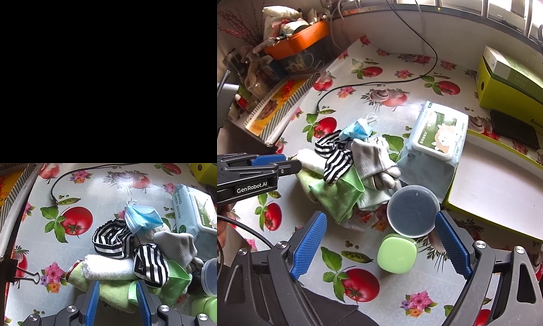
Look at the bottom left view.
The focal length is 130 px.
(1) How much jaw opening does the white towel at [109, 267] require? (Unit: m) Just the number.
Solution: 0.031
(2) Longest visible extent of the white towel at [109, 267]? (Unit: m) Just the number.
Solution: 0.073
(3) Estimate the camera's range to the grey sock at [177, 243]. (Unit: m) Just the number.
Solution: 0.171
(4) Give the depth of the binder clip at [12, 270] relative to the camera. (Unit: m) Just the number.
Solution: 0.211
